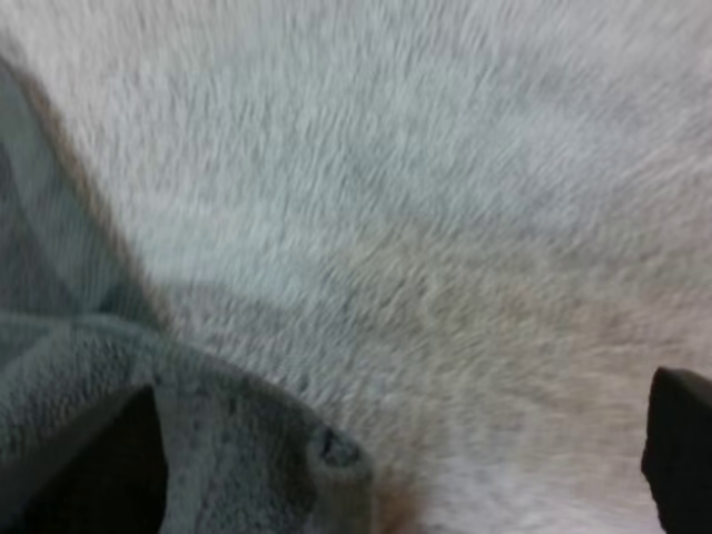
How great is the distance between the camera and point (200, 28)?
0.586 ft

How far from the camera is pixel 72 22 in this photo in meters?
0.189

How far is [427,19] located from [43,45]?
109mm

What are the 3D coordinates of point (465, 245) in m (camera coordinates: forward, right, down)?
(0.162, 0.024, -0.008)

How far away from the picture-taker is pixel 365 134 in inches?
6.61

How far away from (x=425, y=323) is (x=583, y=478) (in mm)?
51

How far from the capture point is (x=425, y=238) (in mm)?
165

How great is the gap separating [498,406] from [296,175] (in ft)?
0.250

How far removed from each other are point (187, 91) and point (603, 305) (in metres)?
0.118

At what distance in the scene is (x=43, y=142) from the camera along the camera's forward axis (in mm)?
193

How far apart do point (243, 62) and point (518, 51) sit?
69 millimetres

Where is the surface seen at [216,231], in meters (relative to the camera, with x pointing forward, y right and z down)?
(0.180, -0.039, -0.012)

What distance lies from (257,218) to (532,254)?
7.0 centimetres

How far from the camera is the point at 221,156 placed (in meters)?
0.179

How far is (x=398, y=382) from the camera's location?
168 mm

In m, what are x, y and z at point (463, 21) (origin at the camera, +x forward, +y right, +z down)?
(0.161, 0.023, -0.060)

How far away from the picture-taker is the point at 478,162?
6.32 inches

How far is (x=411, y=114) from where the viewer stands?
165 mm
